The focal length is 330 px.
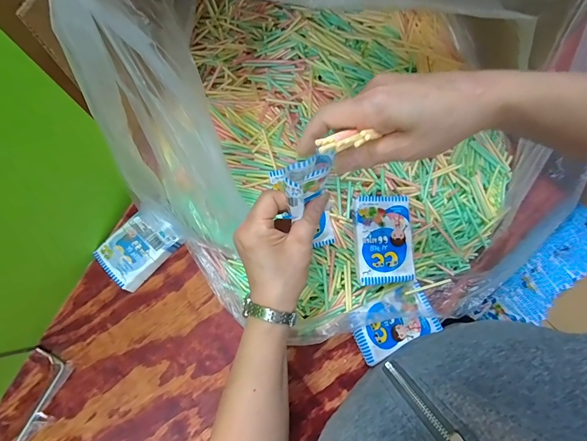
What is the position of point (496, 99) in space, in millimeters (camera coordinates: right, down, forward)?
(137, -81, 223)

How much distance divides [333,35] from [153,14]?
264 millimetres

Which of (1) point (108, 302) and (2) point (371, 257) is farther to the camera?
(1) point (108, 302)

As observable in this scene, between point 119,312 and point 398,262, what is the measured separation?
37.4 cm

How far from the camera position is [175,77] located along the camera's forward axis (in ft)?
0.955

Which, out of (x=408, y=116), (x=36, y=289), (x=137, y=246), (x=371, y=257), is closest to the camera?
(x=408, y=116)

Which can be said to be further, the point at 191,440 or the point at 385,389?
the point at 191,440

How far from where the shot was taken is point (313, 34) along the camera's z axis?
44.6 cm

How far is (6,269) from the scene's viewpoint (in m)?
0.614

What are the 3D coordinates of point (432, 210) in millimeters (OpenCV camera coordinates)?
(183, -14, 436)

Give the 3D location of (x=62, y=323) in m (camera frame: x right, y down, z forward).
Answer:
(-0.307, 0.137, 0.439)

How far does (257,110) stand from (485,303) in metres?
0.655

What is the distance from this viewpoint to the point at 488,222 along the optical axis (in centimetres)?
45.9

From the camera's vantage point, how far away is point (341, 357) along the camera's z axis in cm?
43.6

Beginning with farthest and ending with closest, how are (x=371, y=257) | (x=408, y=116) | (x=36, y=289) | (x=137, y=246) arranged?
(x=36, y=289) → (x=137, y=246) → (x=371, y=257) → (x=408, y=116)

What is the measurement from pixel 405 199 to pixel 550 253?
0.579 m

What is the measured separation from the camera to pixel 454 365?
9.31 inches

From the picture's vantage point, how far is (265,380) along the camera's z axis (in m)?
0.290

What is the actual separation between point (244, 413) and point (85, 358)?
277mm

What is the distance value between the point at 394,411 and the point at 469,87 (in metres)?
0.226

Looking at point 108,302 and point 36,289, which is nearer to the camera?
point 108,302

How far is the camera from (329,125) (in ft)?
0.820

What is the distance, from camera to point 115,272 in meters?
0.435
